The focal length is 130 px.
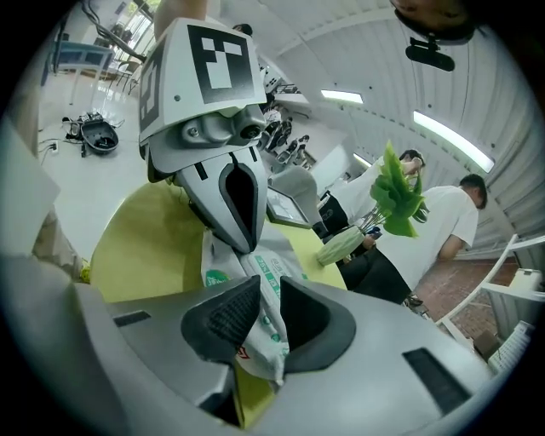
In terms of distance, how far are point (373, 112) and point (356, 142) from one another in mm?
2106

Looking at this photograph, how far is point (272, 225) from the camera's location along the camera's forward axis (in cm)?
27.5

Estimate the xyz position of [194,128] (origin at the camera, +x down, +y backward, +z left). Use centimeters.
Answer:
(-7.2, -8.5, 6.5)

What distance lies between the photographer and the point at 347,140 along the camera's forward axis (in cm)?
393.3

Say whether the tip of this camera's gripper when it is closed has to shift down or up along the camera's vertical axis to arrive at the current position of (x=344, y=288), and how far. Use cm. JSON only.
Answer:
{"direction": "down", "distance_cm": 16.1}

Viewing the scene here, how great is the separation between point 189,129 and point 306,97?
17.745 ft

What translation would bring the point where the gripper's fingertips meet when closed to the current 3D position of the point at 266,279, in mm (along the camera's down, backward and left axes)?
(14, -17, -1)

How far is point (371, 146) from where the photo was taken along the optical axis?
3215 mm

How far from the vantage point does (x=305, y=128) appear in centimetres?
486.2

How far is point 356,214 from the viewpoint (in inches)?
35.32

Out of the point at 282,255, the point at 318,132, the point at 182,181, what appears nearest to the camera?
the point at 182,181

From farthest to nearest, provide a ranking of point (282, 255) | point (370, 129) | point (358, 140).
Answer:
point (358, 140) > point (370, 129) > point (282, 255)

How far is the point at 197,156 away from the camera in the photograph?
9.8cm

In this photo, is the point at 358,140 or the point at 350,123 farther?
the point at 358,140

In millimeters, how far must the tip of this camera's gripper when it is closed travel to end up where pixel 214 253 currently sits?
54

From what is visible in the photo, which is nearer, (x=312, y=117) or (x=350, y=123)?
(x=350, y=123)

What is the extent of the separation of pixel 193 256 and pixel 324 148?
17.405 feet

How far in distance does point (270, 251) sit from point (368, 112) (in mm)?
3868

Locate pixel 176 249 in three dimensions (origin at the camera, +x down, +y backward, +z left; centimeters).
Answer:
(3.6, -11.3, 10.0)

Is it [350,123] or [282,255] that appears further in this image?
[350,123]

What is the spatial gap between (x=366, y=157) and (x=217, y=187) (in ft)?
18.381

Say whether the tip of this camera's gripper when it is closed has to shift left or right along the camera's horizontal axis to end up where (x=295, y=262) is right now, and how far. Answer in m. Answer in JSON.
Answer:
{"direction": "right", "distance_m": 0.040}

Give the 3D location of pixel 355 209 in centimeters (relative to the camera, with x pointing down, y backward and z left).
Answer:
(-3.6, -89.6, -64.7)

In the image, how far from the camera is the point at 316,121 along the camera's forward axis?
179.60 inches

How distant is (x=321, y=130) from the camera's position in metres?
4.420

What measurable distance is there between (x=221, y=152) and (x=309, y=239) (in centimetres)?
32.9

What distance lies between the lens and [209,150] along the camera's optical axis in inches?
4.07
